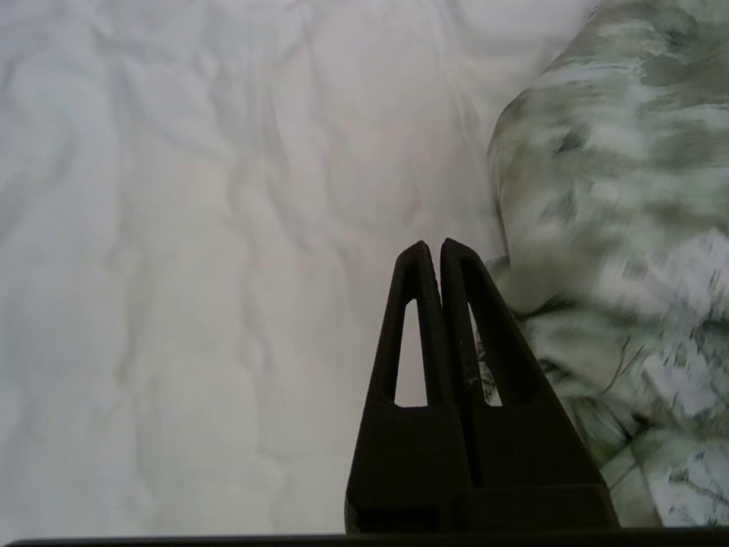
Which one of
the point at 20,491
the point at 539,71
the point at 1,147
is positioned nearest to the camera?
the point at 20,491

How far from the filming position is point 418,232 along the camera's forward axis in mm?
314

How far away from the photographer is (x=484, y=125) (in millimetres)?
342

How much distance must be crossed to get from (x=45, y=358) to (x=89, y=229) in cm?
7.6

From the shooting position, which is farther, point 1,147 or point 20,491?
point 1,147

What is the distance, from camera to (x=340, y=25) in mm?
355

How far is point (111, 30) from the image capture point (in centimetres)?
33.5

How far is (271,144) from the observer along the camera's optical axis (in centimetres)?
32.2

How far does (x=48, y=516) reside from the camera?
25.0 centimetres

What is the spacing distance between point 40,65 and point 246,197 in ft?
0.51

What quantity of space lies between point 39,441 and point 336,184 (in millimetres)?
215

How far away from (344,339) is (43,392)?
0.16 metres

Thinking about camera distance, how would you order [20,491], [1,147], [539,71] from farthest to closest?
[539,71] > [1,147] > [20,491]

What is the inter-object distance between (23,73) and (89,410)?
21.6cm

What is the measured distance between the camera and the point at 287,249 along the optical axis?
303 millimetres

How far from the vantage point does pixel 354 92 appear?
13.36 inches

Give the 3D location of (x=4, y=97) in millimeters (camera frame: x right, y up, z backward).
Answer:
(-220, 108, -313)

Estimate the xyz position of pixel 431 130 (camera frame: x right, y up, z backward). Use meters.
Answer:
(0.046, 0.098, -0.337)

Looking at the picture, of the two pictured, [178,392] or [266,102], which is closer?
[178,392]

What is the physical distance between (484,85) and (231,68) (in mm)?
176

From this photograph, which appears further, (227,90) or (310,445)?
(227,90)

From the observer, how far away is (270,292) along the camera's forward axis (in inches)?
11.59

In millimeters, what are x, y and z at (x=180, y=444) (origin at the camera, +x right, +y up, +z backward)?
(-98, -91, -266)
